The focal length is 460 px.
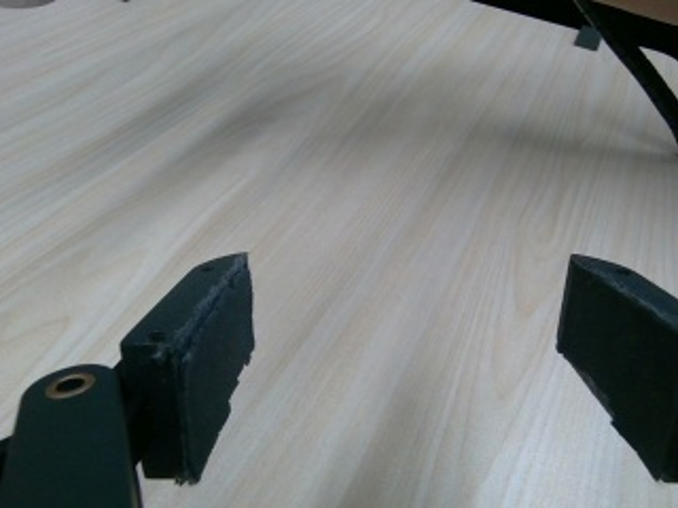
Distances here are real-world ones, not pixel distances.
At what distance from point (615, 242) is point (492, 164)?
0.274 feet

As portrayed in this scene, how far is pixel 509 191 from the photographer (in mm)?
262

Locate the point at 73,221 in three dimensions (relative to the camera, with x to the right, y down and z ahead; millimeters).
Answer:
(-128, -16, 229)

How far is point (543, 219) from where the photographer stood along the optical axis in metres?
0.247

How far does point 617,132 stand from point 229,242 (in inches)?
10.76

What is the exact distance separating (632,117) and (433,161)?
0.171m

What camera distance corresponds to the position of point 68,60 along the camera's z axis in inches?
12.98

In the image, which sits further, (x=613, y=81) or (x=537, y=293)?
(x=613, y=81)

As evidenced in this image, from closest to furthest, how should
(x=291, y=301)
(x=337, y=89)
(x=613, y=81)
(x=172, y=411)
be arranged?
(x=172, y=411), (x=291, y=301), (x=337, y=89), (x=613, y=81)

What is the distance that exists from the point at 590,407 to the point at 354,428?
9.4cm

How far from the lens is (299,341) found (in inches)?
7.51

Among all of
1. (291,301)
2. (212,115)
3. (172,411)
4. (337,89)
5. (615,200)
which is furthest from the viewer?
(337,89)

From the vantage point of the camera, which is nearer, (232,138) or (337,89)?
(232,138)

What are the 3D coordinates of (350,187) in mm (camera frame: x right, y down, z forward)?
(7, -37, 256)

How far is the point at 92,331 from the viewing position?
190 mm

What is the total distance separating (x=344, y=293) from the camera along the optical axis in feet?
0.685

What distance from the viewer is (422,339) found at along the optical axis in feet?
0.637

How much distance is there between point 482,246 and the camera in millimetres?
231

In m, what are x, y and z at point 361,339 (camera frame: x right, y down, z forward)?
(0.010, 0.036, 0.193)

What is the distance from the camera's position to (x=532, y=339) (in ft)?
0.642

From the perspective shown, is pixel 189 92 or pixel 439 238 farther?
pixel 189 92

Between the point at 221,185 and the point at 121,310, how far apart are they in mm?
86

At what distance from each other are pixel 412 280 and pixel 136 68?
0.828 ft
